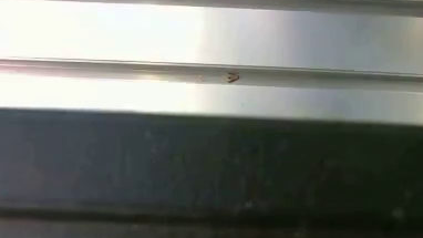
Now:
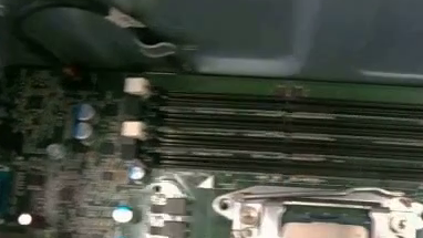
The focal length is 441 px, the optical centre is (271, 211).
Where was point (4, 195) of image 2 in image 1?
out of view
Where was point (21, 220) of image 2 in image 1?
out of view
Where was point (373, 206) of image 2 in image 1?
out of view
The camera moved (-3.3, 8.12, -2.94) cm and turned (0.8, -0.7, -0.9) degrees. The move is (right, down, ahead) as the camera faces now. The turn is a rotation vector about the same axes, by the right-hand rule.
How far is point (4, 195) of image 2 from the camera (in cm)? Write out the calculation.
In image 1: out of view, so can't triangulate
Depth by eye ≈ 20.3 cm
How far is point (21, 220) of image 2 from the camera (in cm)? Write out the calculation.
In image 1: out of view, so can't triangulate
Depth by eye ≈ 19.3 cm
